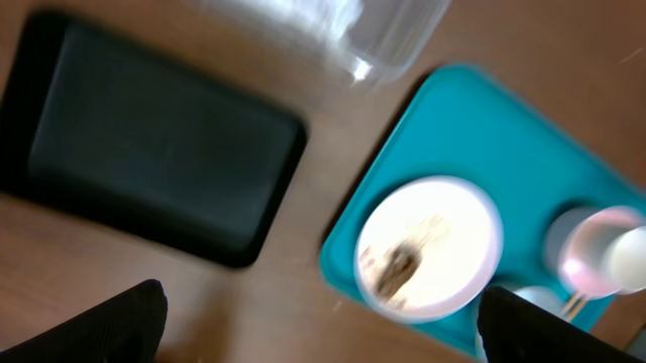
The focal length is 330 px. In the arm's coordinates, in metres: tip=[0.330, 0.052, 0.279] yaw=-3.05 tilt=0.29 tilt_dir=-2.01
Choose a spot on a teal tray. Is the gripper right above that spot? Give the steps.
Teal tray: at (471, 135)
Spot straight below the gripper: (285, 161)
Offset right in the picture ≈ 0.226 m
Offset up in the picture ≈ 0.028 m
Picture right, in the arm's axes = (cos(yaw), sin(yaw)) = (cos(-3.05), sin(-3.05)) = (-0.996, -0.091)
Picture up, in the arm's axes = (-sin(yaw), cos(yaw)) = (0.091, -0.996)
Move = offset right · picture right + offset up · picture up = 0.226 · (-0.996, -0.091) + 0.028 · (0.091, -0.996) = (-0.223, -0.048) m
Goal = tip + move = (0.330, 0.052) + (-0.223, -0.048) = (0.107, 0.004) m
Distance to move = √((-0.223)² + (-0.048)²) = 0.228 m
Lined up (within 0.02 m)? 0.228 ≥ 0.02, so no
